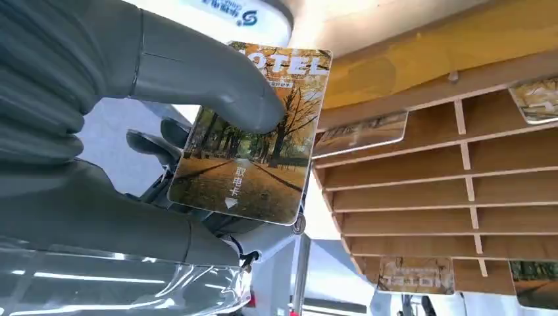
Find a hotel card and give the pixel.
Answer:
[253, 141]

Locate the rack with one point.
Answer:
[428,184]

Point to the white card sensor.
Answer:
(244, 17)

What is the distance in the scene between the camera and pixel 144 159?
2268 mm

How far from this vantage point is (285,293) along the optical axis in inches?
56.18
